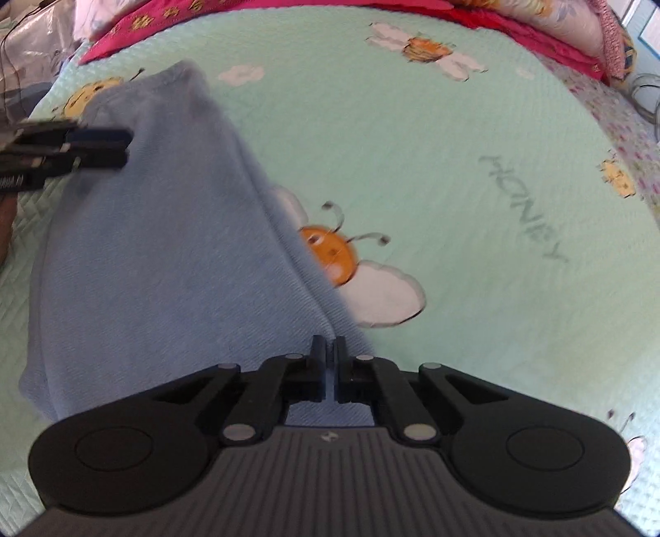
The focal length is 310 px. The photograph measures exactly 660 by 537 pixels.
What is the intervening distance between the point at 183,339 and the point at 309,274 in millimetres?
77

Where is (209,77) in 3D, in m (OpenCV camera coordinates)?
(-0.134, -0.209, 0.272)

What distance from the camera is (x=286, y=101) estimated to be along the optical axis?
262 mm

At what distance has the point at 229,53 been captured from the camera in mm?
297

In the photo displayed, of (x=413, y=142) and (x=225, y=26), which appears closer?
(x=413, y=142)

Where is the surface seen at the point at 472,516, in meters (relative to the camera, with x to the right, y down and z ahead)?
(0.023, 0.041, 0.035)

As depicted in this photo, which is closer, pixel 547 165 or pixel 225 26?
pixel 547 165

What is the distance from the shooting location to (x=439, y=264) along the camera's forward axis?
0.208m

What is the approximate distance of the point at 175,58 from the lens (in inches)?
11.35

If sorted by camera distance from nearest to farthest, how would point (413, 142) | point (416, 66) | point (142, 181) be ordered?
point (142, 181) → point (413, 142) → point (416, 66)

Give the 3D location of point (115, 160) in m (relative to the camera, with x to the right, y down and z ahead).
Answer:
(-0.153, -0.077, 0.169)

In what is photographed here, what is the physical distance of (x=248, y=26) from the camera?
335 mm

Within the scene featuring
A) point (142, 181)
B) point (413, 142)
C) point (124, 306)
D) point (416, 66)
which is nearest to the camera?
point (124, 306)

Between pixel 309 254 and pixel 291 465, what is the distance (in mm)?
135

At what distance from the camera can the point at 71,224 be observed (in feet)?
0.514

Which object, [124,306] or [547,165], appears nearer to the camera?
[124,306]

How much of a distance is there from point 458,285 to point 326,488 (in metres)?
0.185

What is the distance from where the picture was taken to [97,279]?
14.9cm

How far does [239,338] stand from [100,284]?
97 mm

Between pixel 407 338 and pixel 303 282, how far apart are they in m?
0.074

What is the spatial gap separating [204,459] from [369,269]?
0.165m

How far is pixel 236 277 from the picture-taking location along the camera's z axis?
6.30 inches

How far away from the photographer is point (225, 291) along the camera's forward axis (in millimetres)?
156
